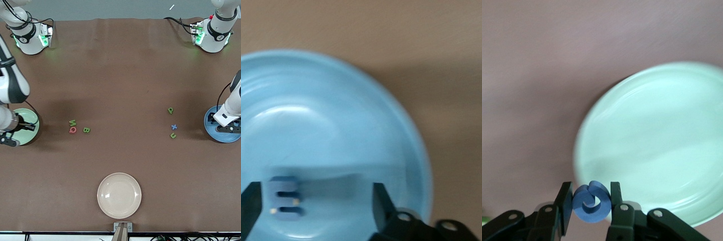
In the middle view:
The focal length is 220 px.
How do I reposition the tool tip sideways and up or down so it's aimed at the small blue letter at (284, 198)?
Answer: left 1.0 inches, down 0.2 inches
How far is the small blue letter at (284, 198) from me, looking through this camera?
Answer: 7.0 inches
